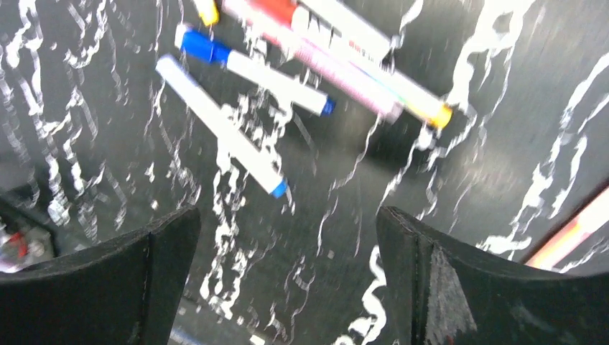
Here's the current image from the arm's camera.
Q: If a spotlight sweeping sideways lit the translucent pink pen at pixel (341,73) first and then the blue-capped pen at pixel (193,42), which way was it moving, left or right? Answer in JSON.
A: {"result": "left"}
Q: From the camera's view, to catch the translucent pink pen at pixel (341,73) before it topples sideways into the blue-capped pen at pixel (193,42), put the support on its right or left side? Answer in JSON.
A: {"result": "left"}
